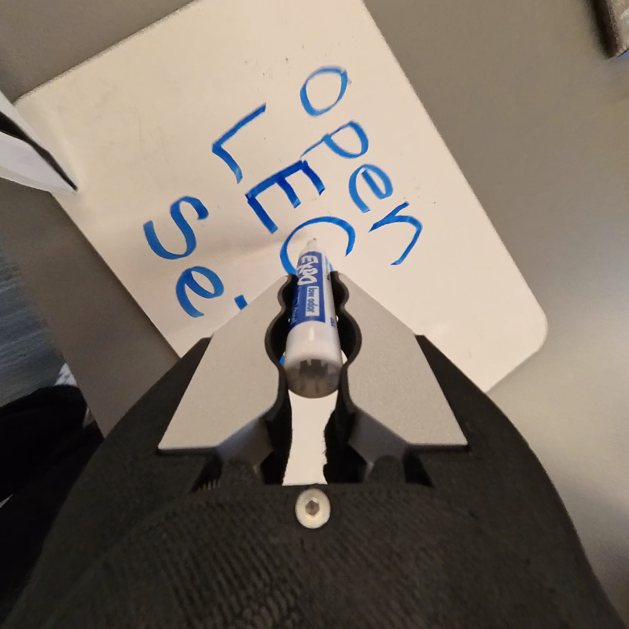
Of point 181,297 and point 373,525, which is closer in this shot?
point 373,525

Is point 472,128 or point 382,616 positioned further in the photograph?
point 472,128

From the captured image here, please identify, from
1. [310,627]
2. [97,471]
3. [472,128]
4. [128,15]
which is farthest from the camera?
[472,128]

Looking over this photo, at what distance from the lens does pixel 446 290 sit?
0.212 meters

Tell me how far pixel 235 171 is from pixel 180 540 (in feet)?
0.621

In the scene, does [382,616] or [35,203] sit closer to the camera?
[382,616]

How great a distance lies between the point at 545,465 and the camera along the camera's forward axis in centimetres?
23.6

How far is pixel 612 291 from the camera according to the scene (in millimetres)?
235

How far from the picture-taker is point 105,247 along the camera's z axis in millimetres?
178

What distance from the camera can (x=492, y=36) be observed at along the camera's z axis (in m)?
0.204

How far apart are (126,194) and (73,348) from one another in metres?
0.098

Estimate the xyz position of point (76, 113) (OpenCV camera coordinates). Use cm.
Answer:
(-14.0, -11.9, 17.0)

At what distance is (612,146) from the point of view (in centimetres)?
22.5

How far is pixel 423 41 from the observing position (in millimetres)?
196

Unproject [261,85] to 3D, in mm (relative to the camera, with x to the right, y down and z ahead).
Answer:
(-34, -147, 183)

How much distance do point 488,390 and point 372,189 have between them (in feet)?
0.566

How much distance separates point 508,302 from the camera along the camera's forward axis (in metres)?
0.221

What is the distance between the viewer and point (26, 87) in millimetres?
166

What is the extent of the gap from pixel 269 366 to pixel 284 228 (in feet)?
0.425

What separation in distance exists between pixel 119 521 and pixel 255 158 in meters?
0.191

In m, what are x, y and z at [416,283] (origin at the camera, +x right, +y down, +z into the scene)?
(0.073, -0.023, 0.209)

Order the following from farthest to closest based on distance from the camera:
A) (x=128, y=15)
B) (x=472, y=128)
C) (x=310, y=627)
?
1. (x=472, y=128)
2. (x=128, y=15)
3. (x=310, y=627)

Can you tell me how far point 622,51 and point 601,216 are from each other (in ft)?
0.389
